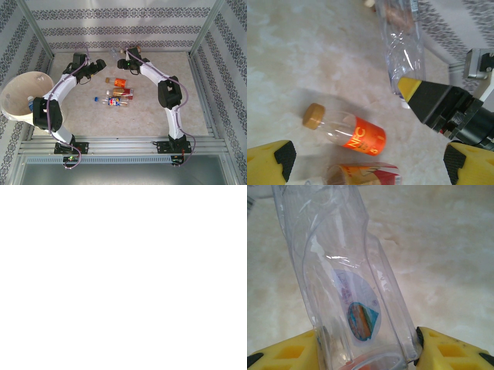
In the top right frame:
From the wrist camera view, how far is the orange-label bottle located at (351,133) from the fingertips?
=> 0.161 metres in a straight line.
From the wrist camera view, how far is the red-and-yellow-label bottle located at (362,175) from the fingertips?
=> 0.186 metres in a straight line.
